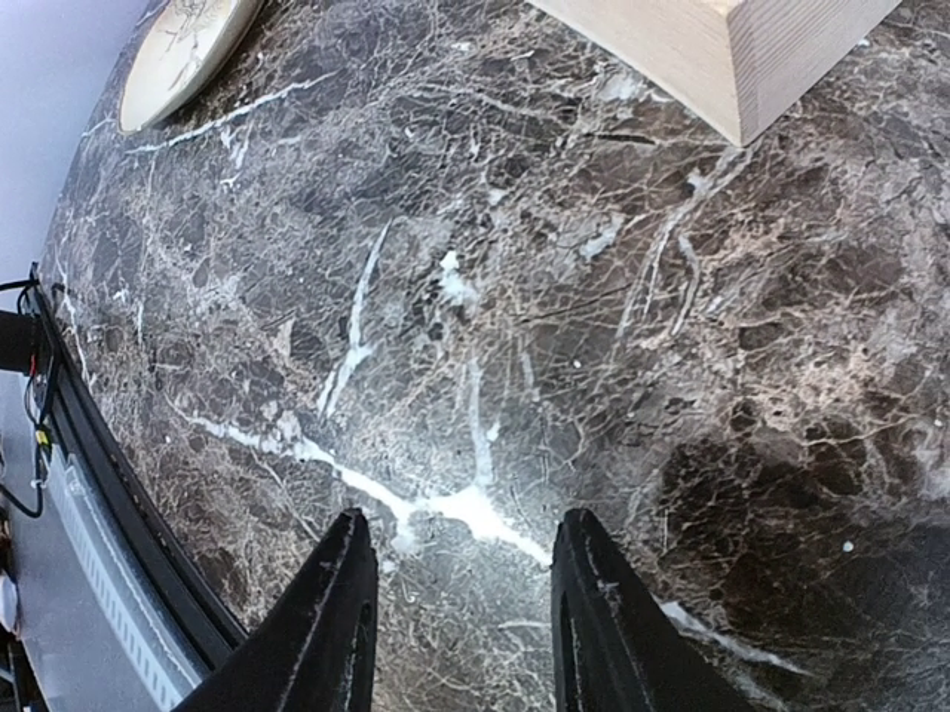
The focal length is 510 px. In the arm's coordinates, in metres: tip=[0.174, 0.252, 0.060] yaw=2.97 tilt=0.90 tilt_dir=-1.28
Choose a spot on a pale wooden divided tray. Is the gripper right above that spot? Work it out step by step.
Pale wooden divided tray: pixel (736, 60)
Going straight down, the gripper lands at: (568, 503)
Offset right in the image ≈ 0.054 m
Offset up in the image ≈ 0.090 m
Image right, in the arm's axes = (cos(yaw), sin(yaw)) = (cos(2.97), sin(2.97)) = (-0.985, 0.171)
Image up, in the arm's axes = (-sin(yaw), cos(yaw)) = (-0.171, -0.985)
Move = offset right × image right + offset up × image up = 0.054 × (-0.985, 0.171) + 0.090 × (-0.171, -0.985) = (-0.069, -0.079) m
Goal = tip + move = (0.174, 0.252) + (-0.069, -0.079) = (0.105, 0.173) m
Distance to move = √((-0.069)² + (-0.079)²) = 0.105 m
Lined up (within 0.02 m)? 0.105 ≥ 0.02, so no
